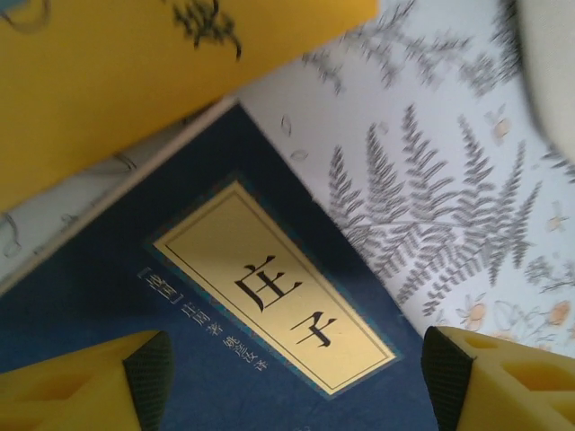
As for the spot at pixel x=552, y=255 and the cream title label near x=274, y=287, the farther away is the spot at pixel x=552, y=255.
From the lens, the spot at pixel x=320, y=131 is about 13.6 centimetres away.
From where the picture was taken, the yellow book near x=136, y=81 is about 9.9 centimetres away.
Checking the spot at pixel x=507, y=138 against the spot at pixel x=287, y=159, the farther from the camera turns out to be the spot at pixel x=507, y=138.
